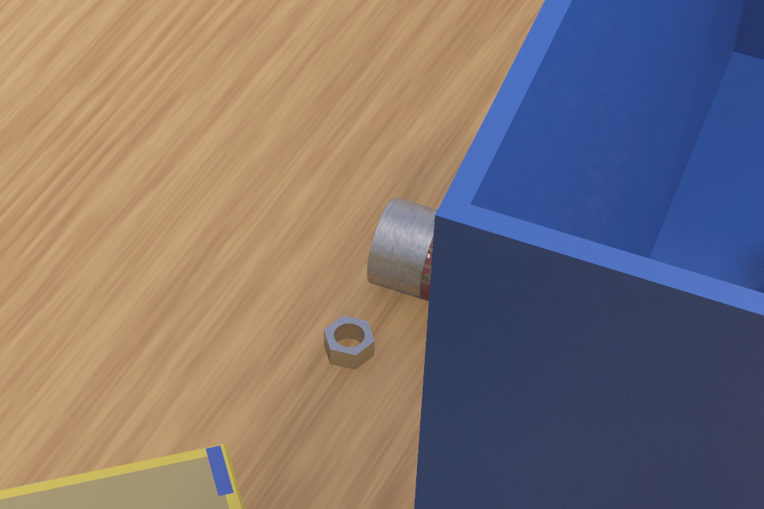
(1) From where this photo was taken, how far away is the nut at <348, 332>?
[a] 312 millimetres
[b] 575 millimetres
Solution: b
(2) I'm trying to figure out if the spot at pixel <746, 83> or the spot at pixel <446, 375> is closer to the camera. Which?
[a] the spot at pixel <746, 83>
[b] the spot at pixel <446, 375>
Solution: b
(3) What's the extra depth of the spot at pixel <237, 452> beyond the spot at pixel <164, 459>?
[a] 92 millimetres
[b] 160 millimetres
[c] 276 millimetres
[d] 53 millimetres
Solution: a
